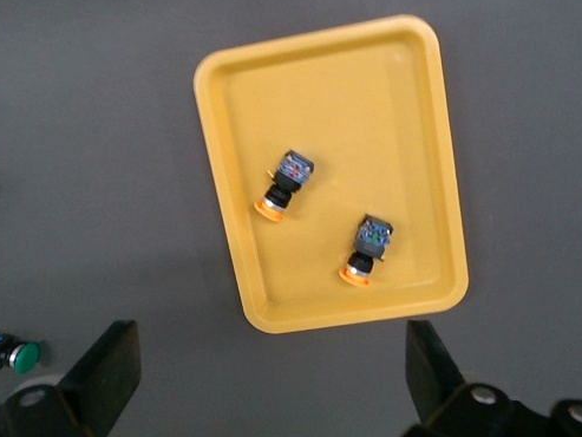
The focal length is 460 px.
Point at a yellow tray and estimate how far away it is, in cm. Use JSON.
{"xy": [350, 96], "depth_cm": 51.6}
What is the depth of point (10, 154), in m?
0.562
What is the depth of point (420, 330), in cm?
13.7
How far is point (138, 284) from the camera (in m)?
0.582
